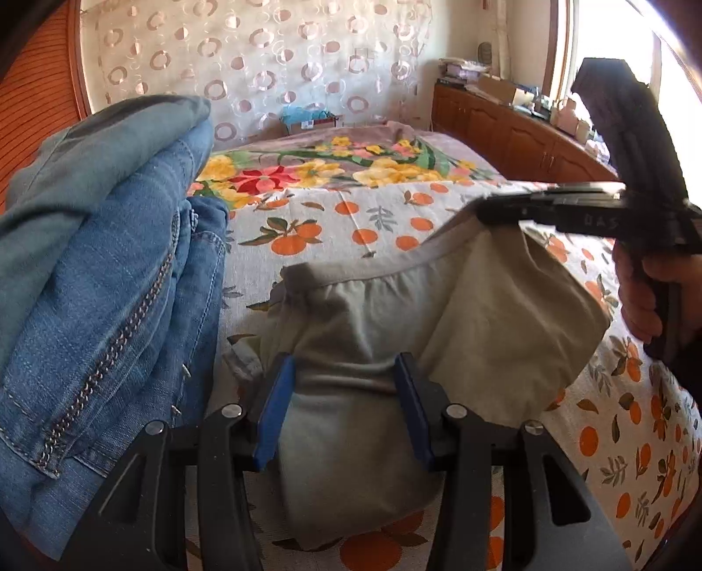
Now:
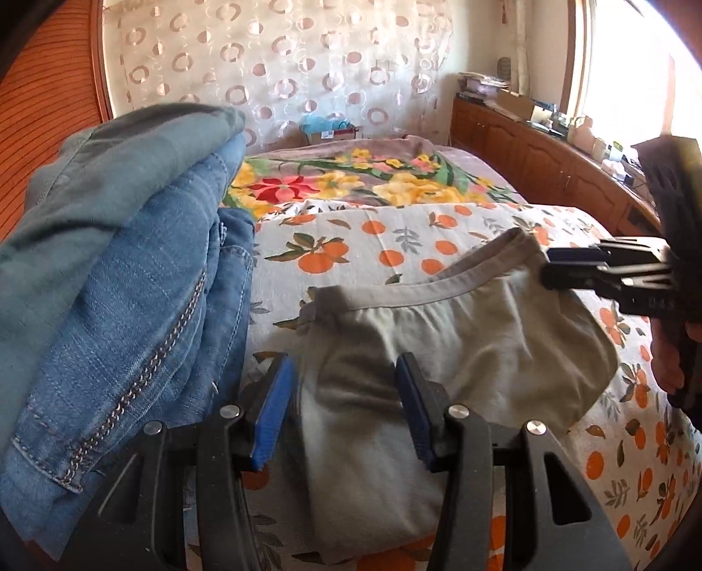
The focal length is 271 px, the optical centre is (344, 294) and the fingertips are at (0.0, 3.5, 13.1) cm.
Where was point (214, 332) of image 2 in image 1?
[184, 315]
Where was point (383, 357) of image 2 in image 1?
[353, 333]
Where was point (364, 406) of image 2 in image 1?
[338, 386]
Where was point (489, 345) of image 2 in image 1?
[463, 309]
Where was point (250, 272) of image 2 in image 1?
[221, 257]
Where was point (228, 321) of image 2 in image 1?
[198, 304]
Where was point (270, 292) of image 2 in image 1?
[244, 276]
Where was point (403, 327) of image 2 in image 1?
[375, 300]
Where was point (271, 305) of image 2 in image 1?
[244, 288]
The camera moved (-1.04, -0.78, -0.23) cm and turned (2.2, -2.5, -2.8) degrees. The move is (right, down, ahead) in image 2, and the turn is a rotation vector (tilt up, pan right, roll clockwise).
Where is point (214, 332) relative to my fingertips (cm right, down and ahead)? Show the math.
Same point in image 1: (184, 315)
Lens distortion: too large to triangulate
Estimated depth ≈ 12.1 cm
Right of the camera ≈ -6.4 cm
Down from the camera ≈ 1.9 cm
Offset = (right, down, depth) − fingertips = (-6.4, 1.9, 12.1) − (0.0, 3.5, 13.1) = (-6.4, -1.6, -1.0) cm
Between the fingers? no
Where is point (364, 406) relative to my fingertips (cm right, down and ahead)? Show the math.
Same point in image 1: (338, 386)
Lens distortion: too large to triangulate
Estimated depth ≈ 12.2 cm
Right of the camera ≈ 1.0 cm
Down from the camera ≈ 5.4 cm
Offset = (right, down, depth) − fingertips = (1.0, 5.4, 12.2) − (0.0, 3.5, 13.1) = (1.0, 1.9, -0.9) cm
Between the fingers? maybe
